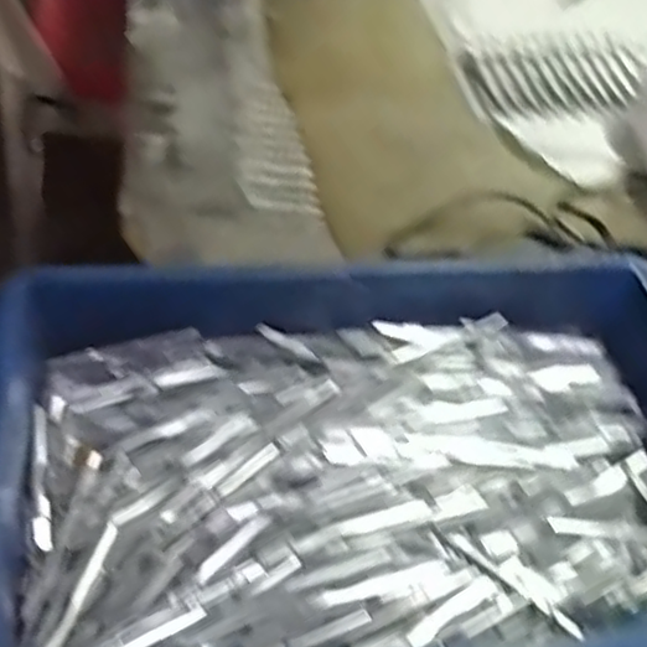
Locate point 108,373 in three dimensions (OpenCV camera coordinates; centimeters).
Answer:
(-14.2, 3.4, 53.7)

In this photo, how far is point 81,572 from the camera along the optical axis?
0.43m

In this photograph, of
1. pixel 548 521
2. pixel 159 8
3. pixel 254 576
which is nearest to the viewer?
pixel 254 576

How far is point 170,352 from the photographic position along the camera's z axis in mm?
549

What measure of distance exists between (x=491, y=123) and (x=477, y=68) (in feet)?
0.34

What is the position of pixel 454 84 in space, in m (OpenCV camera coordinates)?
(0.135, -0.244, 0.892)

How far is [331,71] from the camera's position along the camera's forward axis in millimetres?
934

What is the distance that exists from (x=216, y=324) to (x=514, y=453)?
21.3 centimetres

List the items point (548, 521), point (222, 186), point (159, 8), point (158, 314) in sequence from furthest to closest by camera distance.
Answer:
1. point (159, 8)
2. point (222, 186)
3. point (158, 314)
4. point (548, 521)

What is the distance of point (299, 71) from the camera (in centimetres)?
93.0

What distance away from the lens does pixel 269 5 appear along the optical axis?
1.02m

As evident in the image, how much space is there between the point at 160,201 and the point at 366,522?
383 millimetres

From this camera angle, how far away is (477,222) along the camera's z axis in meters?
0.70

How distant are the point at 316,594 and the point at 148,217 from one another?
1.304ft

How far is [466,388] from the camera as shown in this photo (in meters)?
0.54

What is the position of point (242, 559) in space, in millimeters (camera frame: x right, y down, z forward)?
(-44, 129, 434)

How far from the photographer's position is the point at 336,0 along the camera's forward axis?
40.92 inches

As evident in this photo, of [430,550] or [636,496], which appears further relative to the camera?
[636,496]

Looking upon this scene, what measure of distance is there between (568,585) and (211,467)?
216mm

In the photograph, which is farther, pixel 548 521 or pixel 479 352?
pixel 479 352

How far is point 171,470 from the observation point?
0.48m

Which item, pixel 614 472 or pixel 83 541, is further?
pixel 614 472

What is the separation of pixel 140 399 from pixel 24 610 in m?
0.16
